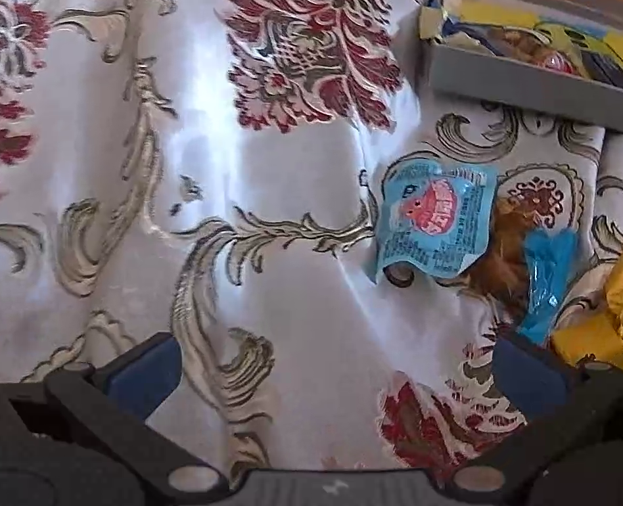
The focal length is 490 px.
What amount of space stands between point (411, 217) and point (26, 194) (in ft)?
0.649

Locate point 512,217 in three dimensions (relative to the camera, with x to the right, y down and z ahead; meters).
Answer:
(0.112, -0.019, 0.255)

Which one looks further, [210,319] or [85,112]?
[85,112]

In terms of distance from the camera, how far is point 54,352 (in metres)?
0.176

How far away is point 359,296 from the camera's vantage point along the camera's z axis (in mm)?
233

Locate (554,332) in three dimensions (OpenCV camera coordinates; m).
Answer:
(0.127, 0.043, 0.231)

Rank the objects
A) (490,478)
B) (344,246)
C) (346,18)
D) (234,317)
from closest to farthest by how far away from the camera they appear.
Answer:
1. (490,478)
2. (234,317)
3. (344,246)
4. (346,18)

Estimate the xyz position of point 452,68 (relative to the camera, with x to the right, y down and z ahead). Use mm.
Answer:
(98, -128, 314)

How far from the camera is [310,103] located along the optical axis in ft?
0.948

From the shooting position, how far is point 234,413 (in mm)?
174

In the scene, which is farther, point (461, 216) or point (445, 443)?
point (461, 216)

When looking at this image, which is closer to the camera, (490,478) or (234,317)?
(490,478)

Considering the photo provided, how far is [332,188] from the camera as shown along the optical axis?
26.2cm

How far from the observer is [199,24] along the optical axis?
10.30 inches

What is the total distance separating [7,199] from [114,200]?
55mm

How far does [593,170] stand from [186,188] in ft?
0.797

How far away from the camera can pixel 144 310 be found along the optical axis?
17.8 centimetres

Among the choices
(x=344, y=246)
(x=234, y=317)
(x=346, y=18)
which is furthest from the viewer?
(x=346, y=18)

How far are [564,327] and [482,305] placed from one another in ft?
0.157

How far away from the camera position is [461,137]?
32.4 centimetres

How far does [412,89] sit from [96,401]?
318 mm

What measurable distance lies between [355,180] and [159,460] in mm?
217

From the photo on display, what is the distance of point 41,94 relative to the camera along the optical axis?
246 millimetres
